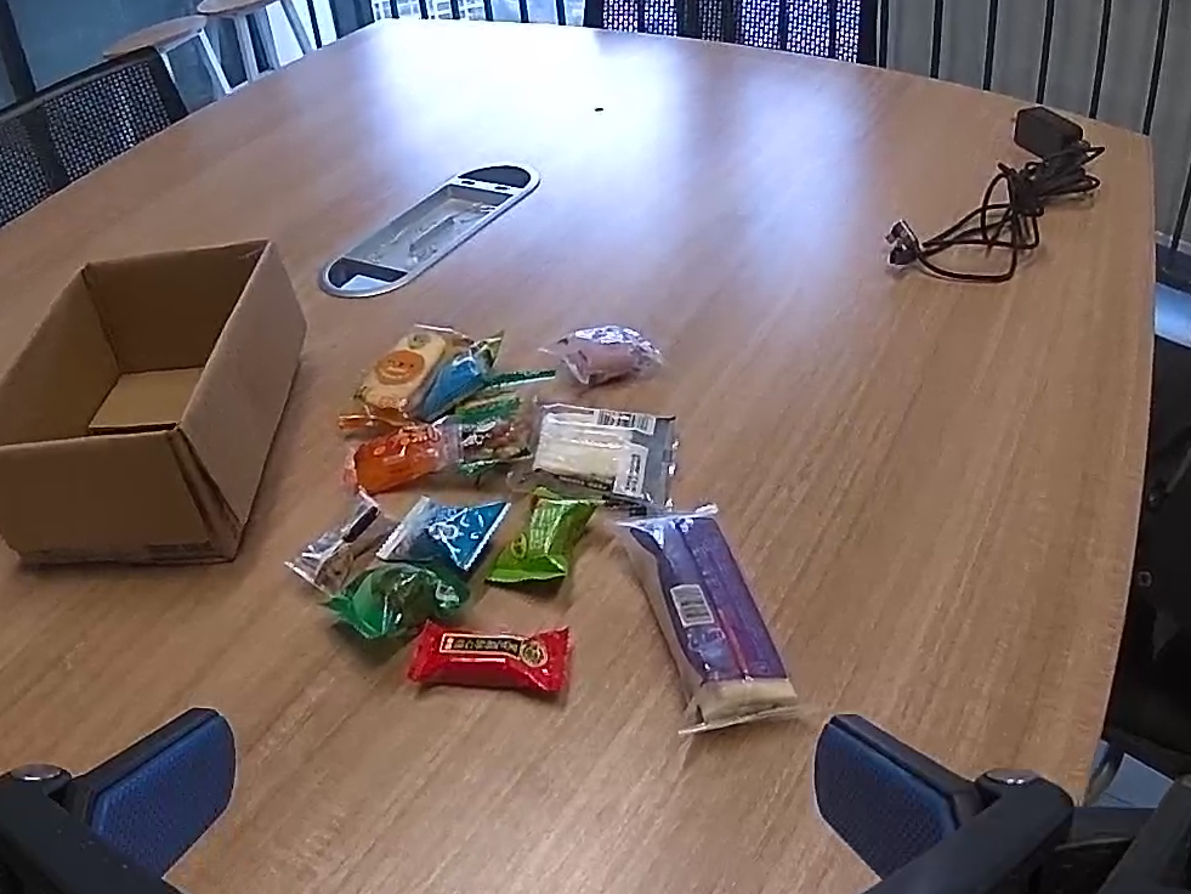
Q1. quick q: the cardboard box near [74, 485] or the green snack packet near [385, 600], which is smaller in real life?
A1. the green snack packet

Q2. If the robot picked up the cardboard box near [74, 485] and carried it over to the red candy packet near [446, 655], would it move up or down in the image?
A2. down

Q3. Would a person carrying the cardboard box near [74, 485] over to the red candy packet near [446, 655] have to move it toward the right or the left side of the photo?
A3. right

Q4. To get to the cardboard box near [74, 485] in this view, which way must the green snack packet near [385, 600] slide, left or right?
A4. left

